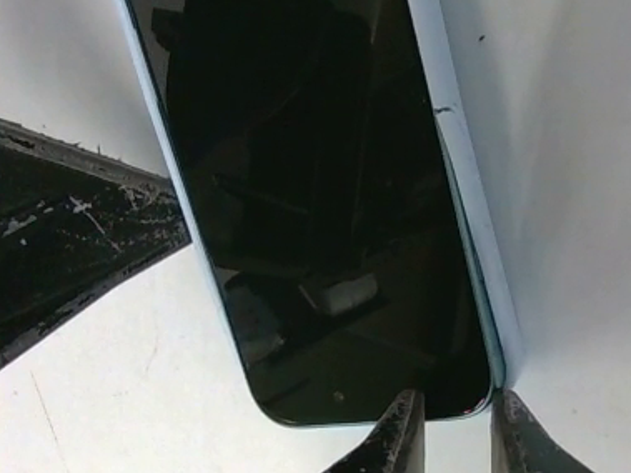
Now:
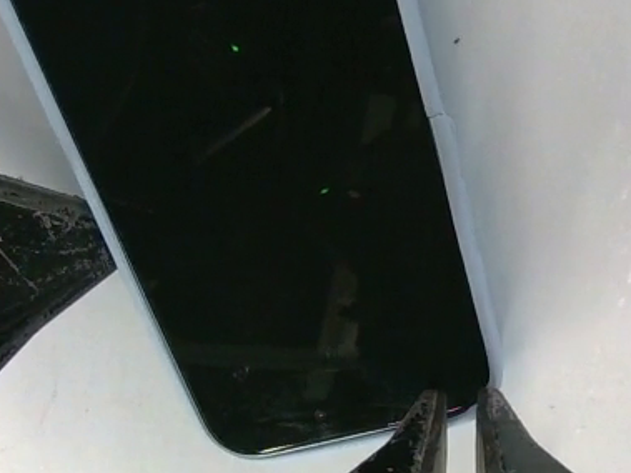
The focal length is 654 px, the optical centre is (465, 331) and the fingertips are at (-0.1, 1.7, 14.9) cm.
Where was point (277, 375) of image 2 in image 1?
[319, 351]
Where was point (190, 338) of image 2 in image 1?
[248, 311]
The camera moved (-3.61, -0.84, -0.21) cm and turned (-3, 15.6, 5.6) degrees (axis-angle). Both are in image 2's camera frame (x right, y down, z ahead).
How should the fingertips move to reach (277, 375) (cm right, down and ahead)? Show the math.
Same point in image 1: (319, 351)
Lens distortion: small
With the camera's turn undone = (319, 351) rotated by (3, -15.6, -5.6) degrees = (116, 342)
Disparity in x = 116 − 277 = -161 px
Pixels from centre = 116 − 465 = -349 px
Depth = (focal length × move right − pixels from centre × move ahead) / disparity = (654 × (-3.61) − (-349) × (-0.21)) / (-161) = (-2360.94 − 73.29) / (-161) = -2434.23 / (-161) = 15.1 cm
Right of the camera = (x − centre x) × depth / focal length = (277 − 465) × 15.1 / 654 = -4.3 cm
Down from the camera = (y − centre y) × depth / focal length = (375 − 331) × 15.1 / 654 = 1.0 cm
From the fingertips = (right, down, depth) − fingertips = (-4.3, 1.0, 15.1) − (-0.1, 1.7, 14.9) = (-4.2, -0.7, 0.2) cm
Would closing now pinch that exact spot? maybe
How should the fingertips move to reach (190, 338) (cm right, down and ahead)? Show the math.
Same point in image 1: (248, 311)
Lens distortion: small
With the camera's turn undone = (248, 311) rotated by (3, -15.6, -5.6) degrees = (21, 305)
Disparity in x = 21 − 190 = -169 px
Pixels from centre = 21 − 465 = -444 px
Depth = (focal length × move right − pixels from centre × move ahead) / disparity = (654 × (-3.61) − (-444) × (-0.21)) / (-169) = (-2360.94 − 93.24) / (-169) = -2454.18 / (-169) = 14.5 cm
Right of the camera = (x − centre x) × depth / focal length = (190 − 465) × 14.5 / 654 = -6.1 cm
Down from the camera = (y − centre y) × depth / focal length = (338 − 331) × 14.5 / 654 = 0.2 cm
From the fingertips = (right, down, depth) − fingertips = (-6.1, 0.2, 14.5) − (-0.1, 1.7, 14.9) = (-6.0, -1.5, -0.4) cm
Would closing now pinch that exact spot? no
